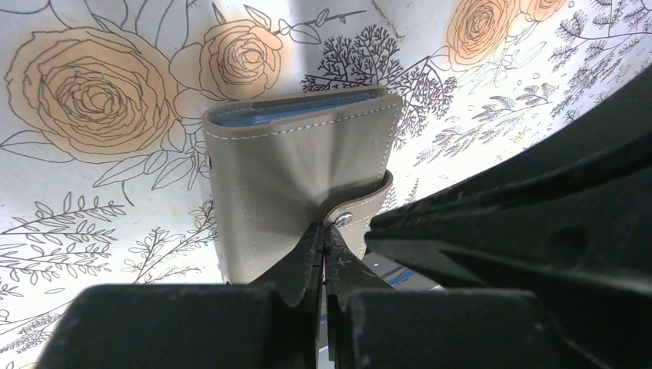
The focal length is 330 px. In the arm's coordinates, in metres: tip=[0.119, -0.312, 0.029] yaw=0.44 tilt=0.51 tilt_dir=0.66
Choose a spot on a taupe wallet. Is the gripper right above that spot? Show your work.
Taupe wallet: at (300, 146)
Going straight down, the gripper lands at: (303, 201)
Gap right in the picture ~ -0.008 m
Gap up in the picture ~ 0.048 m
Picture right, in the arm's axes = (cos(yaw), sin(yaw)) = (cos(0.44), sin(0.44)) = (0.905, 0.426)
Picture up, in the arm's axes = (-sin(yaw), cos(yaw)) = (-0.426, 0.905)
Move = gap right * picture right + gap up * picture up = -0.008 * (0.905, 0.426) + 0.048 * (-0.426, 0.905) = (-0.028, 0.040) m
New position = tip + move = (0.119, -0.312) + (-0.028, 0.040) = (0.091, -0.272) m
Distance to move = sqrt((-0.028)**2 + 0.040**2) = 0.049 m
Lined up (within 0.02 m)? 0.049 >= 0.02, so no
